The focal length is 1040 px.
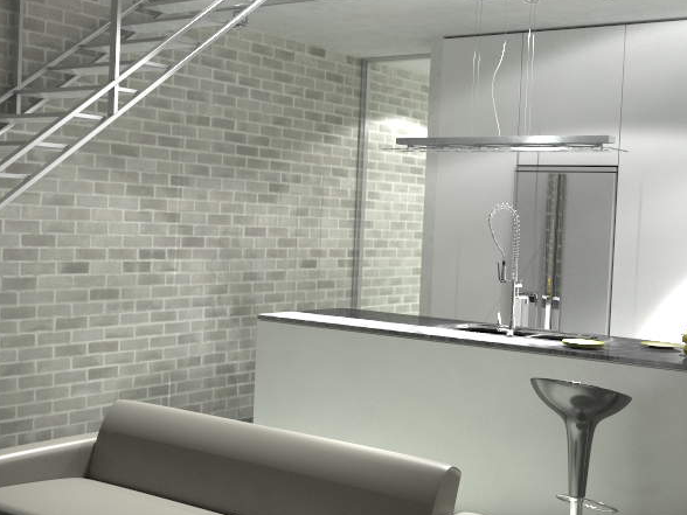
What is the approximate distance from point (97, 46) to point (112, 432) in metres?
2.75

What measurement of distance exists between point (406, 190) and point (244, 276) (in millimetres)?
1690

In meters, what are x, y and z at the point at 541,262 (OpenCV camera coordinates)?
(1.40, 0.03, 7.31)

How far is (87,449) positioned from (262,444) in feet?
3.20

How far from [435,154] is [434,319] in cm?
175

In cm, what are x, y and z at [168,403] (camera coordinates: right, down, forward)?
(-125, 104, 738)

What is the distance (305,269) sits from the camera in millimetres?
8572

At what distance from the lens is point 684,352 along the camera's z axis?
518 centimetres

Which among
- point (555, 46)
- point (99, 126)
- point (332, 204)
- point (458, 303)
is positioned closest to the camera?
point (99, 126)

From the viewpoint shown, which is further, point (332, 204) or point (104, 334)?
point (332, 204)

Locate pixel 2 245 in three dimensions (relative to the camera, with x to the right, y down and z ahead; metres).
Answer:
(-2.04, -0.07, 6.19)

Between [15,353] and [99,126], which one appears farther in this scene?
[15,353]

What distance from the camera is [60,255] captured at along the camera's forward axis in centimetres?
653

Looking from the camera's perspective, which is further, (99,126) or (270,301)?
(270,301)

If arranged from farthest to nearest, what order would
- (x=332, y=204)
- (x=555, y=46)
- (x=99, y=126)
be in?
(x=332, y=204) → (x=555, y=46) → (x=99, y=126)

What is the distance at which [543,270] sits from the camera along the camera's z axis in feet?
23.9

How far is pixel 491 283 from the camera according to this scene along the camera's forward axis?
7.59 meters

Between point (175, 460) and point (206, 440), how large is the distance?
17cm

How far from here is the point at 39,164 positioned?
251 inches

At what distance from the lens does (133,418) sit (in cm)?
466

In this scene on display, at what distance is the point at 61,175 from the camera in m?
6.51

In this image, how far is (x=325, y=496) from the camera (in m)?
3.95

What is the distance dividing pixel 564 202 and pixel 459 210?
861mm
